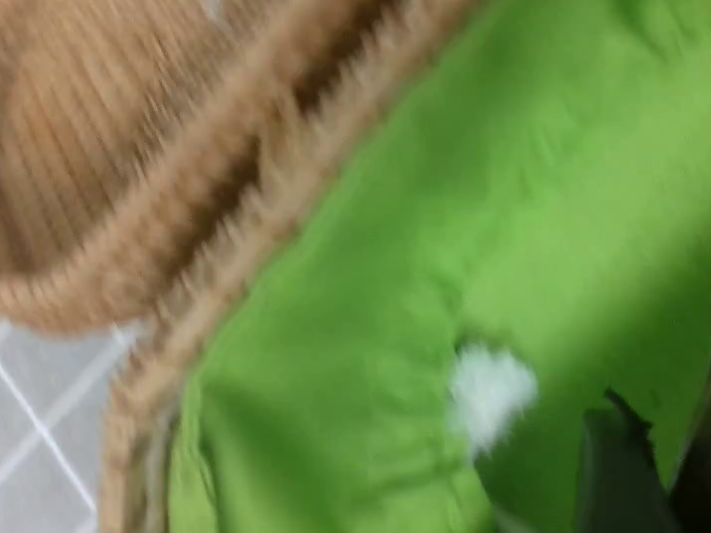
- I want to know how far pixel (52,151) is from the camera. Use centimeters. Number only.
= 28.3
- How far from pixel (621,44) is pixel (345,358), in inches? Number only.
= 4.1
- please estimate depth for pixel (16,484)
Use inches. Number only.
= 14.1
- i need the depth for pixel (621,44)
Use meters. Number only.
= 0.220
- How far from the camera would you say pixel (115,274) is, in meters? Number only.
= 0.208
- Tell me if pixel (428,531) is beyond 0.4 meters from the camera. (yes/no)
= no
